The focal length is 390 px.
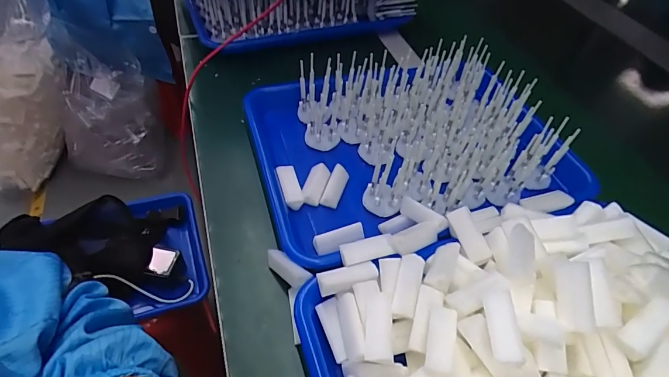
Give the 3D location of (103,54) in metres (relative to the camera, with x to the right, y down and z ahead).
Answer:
(-0.637, -0.369, 1.076)

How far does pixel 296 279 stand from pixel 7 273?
22.2 centimetres

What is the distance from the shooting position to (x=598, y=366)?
0.855ft

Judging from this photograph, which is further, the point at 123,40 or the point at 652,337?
the point at 123,40

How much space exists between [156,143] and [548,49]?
1.283 metres

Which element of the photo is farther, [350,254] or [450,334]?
[350,254]

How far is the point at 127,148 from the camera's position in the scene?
1.166 metres

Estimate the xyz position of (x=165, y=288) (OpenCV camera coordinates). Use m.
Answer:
(-0.279, 0.165, 0.643)

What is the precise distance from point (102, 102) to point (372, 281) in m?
1.106

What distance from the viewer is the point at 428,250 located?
0.323 m

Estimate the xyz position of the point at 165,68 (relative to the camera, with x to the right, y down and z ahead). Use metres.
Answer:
(-0.520, -0.367, 1.198)

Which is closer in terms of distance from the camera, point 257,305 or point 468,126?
point 257,305

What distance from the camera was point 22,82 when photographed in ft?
3.228

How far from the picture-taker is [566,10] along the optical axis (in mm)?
1098

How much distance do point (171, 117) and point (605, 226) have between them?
3.959 ft

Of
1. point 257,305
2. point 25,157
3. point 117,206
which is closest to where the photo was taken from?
point 257,305

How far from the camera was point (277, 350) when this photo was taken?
30.5 cm

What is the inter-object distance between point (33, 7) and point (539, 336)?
1.326m

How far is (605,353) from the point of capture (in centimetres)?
25.8

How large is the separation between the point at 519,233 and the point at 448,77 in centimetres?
26.0

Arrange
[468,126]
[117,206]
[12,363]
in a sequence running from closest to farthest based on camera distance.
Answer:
1. [12,363]
2. [468,126]
3. [117,206]

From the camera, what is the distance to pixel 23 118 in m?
1.040

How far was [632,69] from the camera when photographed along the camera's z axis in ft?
4.100
